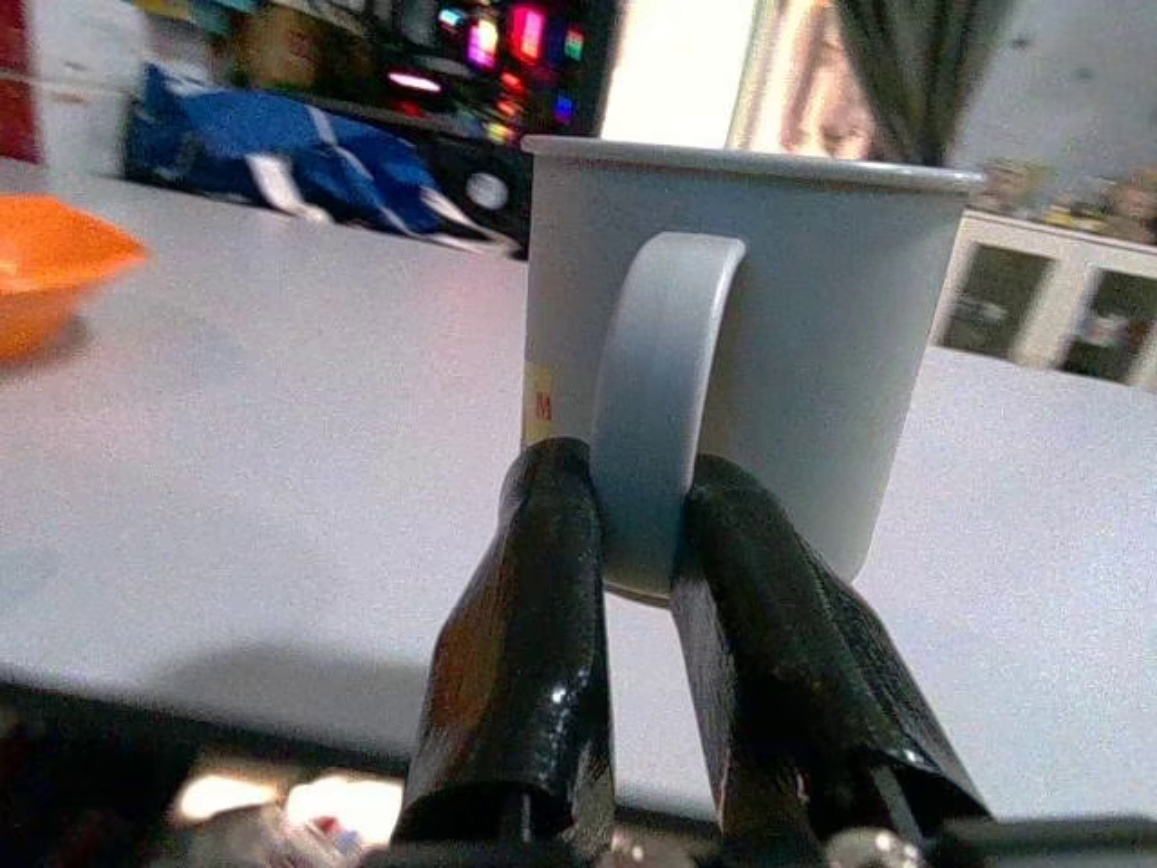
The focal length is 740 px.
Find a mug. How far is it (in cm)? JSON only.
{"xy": [660, 371], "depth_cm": 8.6}
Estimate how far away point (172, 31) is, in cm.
101.1
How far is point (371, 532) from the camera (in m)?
0.27
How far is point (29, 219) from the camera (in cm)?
42.8
